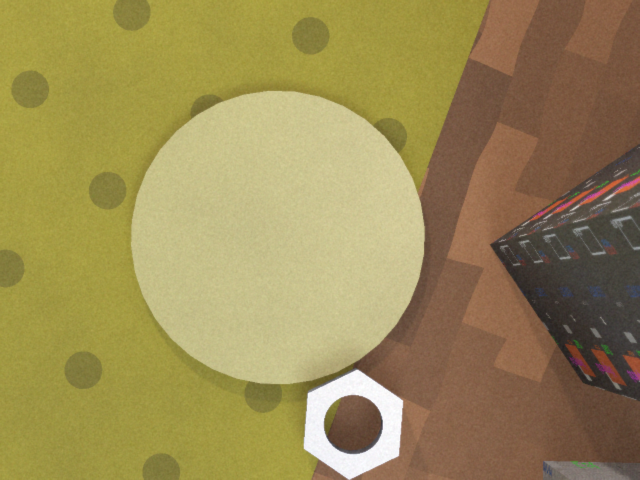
Is the nut seen at <362, 456> less than 310 mm out from the lens?
no
What's the distance to point <377, 4> from the camera position?
647 mm, roughly.
What's the camera's distance to point <301, 445>?
642 mm, roughly.
Depth estimate for the coaster seen at <277, 237>, please.
The camera is 639 mm from the coaster seen at <277, 237>.
Depth-wise, which is further back, point <568, 248> or point <395, 404>?
Point <395, 404> is the farther one.
what is distance of point <309, 191> to the camera
Somewhere near 640 mm.
What distance is point <415, 11> from the camera at?
Depth: 647 mm.
